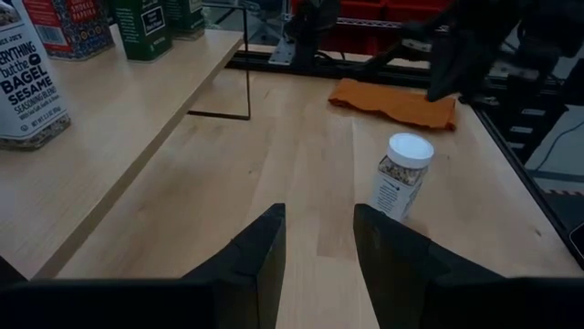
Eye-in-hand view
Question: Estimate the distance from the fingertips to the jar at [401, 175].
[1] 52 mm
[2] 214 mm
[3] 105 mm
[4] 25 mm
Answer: [2]

